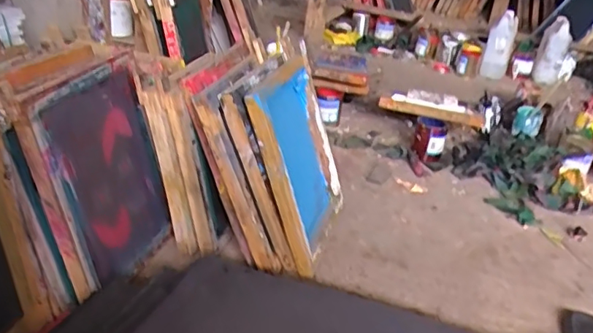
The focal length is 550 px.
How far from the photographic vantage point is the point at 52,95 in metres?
0.945

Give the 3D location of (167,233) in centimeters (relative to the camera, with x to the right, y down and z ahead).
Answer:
(-30.6, 15.9, 131.4)

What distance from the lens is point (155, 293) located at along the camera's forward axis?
3.168 ft

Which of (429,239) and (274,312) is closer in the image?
(274,312)

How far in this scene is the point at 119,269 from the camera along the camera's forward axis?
3.799 feet

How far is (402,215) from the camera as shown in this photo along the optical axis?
5.049 ft

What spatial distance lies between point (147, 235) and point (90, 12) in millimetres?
954

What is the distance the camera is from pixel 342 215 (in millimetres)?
1494

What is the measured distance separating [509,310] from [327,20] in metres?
1.864

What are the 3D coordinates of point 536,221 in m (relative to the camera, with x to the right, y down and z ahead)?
(0.672, 0.154, 1.551)

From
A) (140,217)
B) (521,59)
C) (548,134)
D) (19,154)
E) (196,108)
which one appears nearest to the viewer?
(19,154)

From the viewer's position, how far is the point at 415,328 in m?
0.922

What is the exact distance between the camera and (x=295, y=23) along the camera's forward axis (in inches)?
109.15

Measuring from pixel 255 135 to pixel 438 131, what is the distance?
0.828 metres

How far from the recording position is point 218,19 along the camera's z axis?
2.116 m

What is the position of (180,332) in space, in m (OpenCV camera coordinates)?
(-0.174, 0.249, 0.829)

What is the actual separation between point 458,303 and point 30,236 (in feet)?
2.943

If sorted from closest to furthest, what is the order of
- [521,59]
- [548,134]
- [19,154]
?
[19,154]
[548,134]
[521,59]

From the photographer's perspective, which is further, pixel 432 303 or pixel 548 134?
pixel 548 134

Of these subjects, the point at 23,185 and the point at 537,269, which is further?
the point at 537,269

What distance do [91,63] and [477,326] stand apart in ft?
3.220

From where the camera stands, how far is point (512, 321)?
1.215 metres

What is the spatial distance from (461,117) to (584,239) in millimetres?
507
